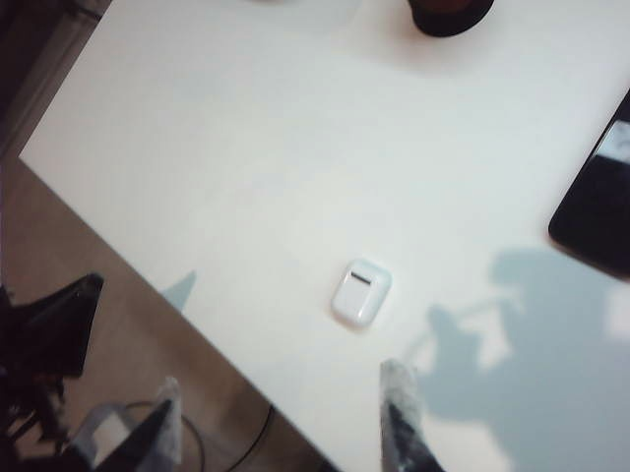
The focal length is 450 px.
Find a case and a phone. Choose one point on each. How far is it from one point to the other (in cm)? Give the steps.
Case: at (360, 293), depth ≈ 40.3 cm
Phone: at (598, 211), depth ≈ 34.4 cm
Gap across the image ≈ 19.0 cm
Depth gap = 40.3 − 34.4 = 5.9 cm
Distance = √(gap across the image² + depth gap²) = √(19.0² + 5.9²) = 19.9 cm
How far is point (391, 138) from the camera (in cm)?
45.8
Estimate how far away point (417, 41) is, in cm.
47.5
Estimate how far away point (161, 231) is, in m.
0.577
